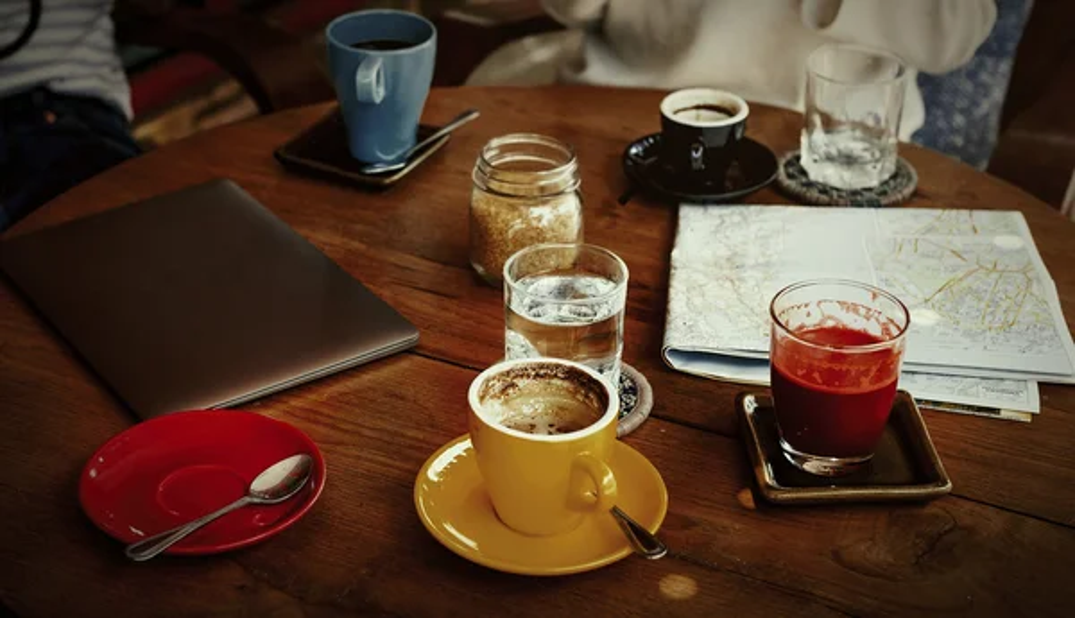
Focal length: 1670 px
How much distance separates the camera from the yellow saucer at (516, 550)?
947 mm from the camera.
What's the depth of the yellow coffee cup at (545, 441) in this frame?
Its depth is about 917 mm.
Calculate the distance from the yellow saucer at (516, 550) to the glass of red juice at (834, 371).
I'd say 216 mm.
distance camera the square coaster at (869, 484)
I'd say 1007 mm.
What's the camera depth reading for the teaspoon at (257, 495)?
Looks like 983 mm.
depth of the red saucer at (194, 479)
The depth is 1008 mm.
